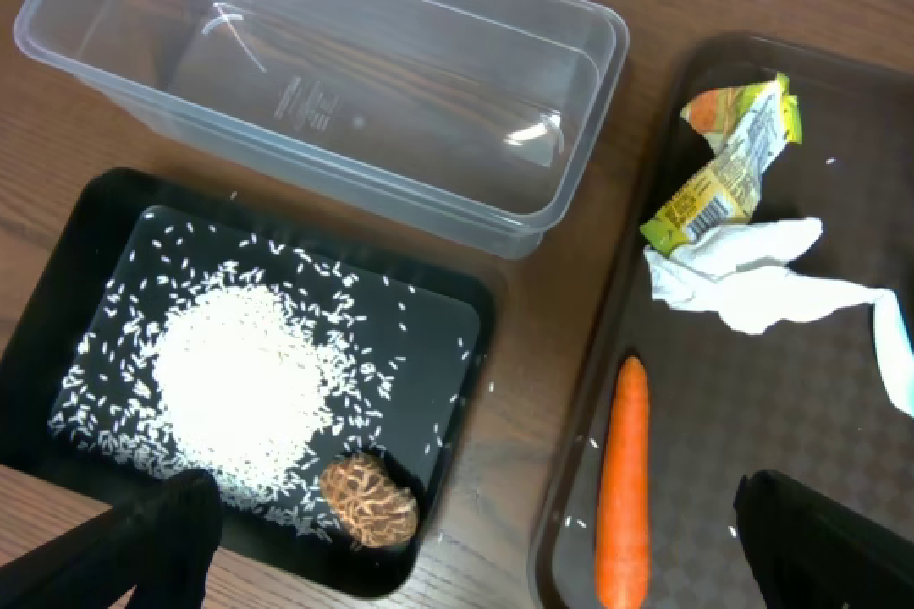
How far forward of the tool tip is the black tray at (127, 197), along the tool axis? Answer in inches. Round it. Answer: 11 in
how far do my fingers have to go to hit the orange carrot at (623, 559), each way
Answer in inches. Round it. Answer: right by 3 in, down by 7 in, forward by 5 in
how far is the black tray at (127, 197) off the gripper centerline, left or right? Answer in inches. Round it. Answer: left by 9 in
